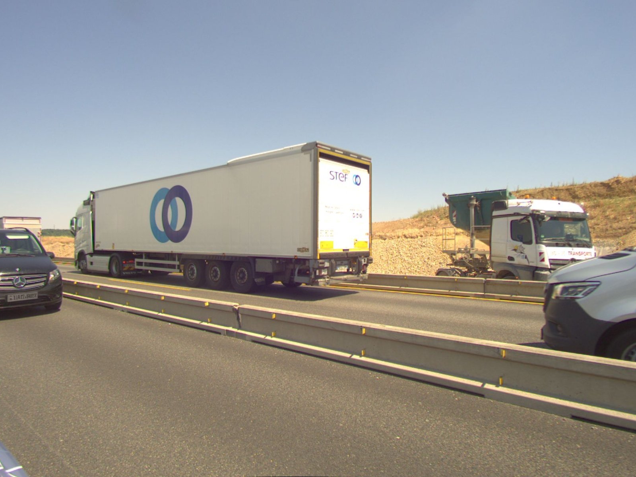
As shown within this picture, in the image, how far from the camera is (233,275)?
11.9 metres

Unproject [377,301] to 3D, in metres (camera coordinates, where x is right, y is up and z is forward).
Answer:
(1.50, -1.55, 10.13)

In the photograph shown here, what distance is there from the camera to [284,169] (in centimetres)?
1043

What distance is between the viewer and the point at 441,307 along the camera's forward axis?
9220 mm

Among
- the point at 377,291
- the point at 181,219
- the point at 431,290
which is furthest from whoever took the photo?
the point at 181,219

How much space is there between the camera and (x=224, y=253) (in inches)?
472

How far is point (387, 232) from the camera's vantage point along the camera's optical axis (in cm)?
1080

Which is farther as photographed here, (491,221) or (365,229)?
(491,221)

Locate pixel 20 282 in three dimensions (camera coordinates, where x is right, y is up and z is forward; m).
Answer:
(-7.06, -1.02, 9.05)

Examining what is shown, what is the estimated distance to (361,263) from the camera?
966 cm

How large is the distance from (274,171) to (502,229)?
838 cm

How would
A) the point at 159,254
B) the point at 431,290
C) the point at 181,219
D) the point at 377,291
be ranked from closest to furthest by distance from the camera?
the point at 431,290, the point at 377,291, the point at 181,219, the point at 159,254

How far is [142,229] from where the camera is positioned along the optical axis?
15.2m

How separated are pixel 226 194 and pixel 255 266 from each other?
239 cm

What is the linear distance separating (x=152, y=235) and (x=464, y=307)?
442 inches

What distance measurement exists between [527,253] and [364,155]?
6.46 m

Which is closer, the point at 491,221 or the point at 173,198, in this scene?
the point at 173,198

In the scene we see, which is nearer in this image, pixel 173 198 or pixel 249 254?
pixel 249 254

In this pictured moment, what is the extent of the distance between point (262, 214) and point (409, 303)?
4487mm

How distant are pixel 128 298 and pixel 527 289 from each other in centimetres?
946

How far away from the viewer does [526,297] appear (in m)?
10.1

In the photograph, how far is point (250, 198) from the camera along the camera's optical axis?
36.9ft

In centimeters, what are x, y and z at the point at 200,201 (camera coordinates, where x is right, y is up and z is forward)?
(-384, 117, 1276)
